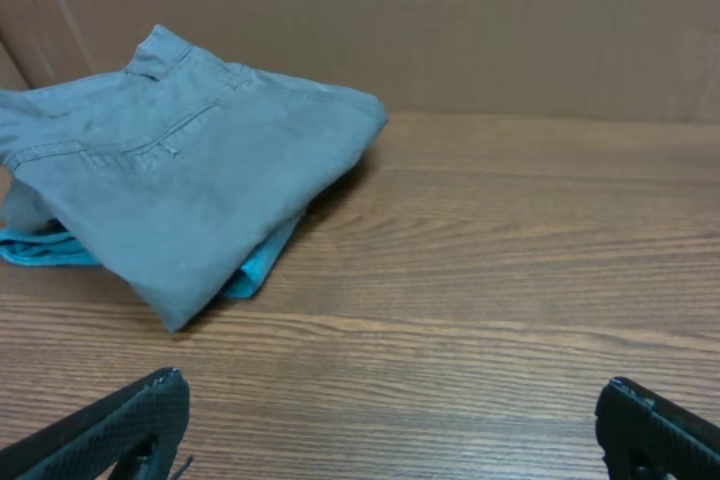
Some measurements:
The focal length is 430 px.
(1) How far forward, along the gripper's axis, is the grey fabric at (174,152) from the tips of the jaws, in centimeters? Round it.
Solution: 26
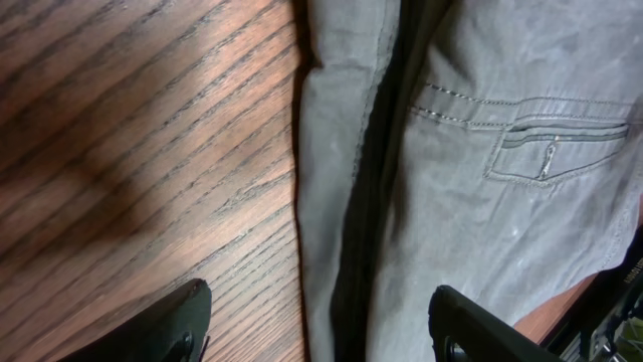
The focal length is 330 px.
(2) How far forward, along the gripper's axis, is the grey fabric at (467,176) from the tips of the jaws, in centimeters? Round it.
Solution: 4
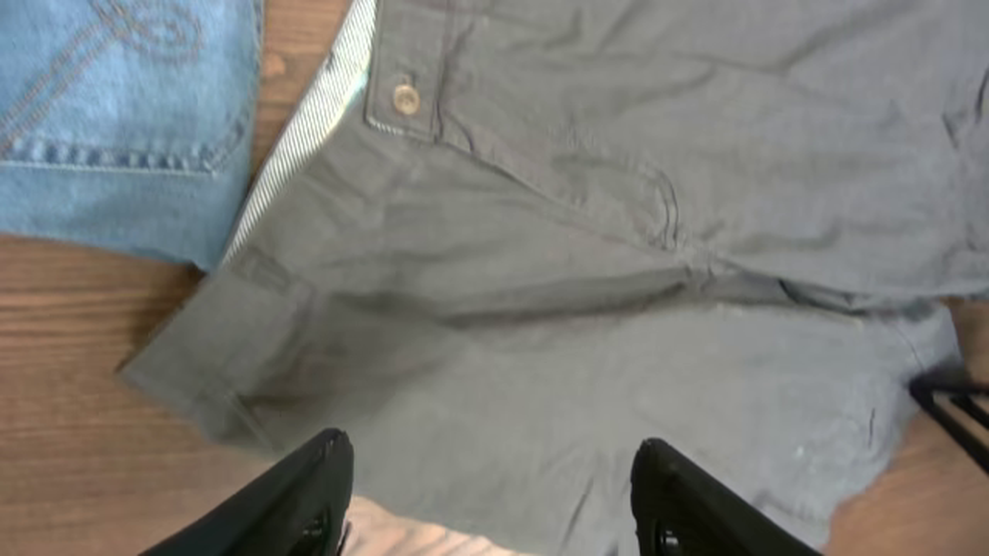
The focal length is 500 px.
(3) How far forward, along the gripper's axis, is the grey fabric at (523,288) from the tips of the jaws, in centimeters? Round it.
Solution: 21
